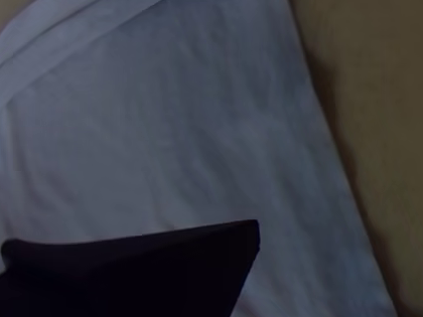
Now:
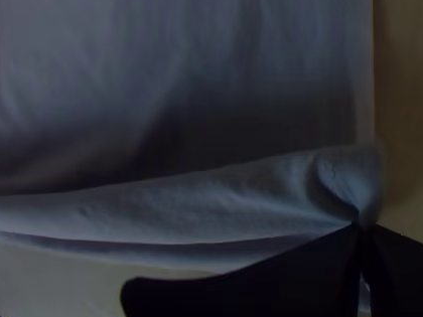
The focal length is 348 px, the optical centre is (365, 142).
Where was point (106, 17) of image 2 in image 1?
[121, 102]
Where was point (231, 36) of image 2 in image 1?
[215, 94]
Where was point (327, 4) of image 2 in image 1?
[273, 57]
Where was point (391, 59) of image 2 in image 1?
[323, 81]
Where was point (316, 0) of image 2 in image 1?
[266, 56]
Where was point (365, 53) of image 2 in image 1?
[305, 82]
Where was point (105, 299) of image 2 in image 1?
out of view
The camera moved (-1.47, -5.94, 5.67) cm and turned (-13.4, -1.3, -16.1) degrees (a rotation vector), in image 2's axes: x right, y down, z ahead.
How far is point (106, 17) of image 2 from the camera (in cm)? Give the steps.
Same point in image 1: (121, 102)
Lens distortion: too large to triangulate
Estimated depth ≈ 14.3 cm
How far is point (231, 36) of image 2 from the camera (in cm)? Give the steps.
Same point in image 1: (215, 94)
Lens distortion: too large to triangulate
Estimated depth ≈ 14.8 cm
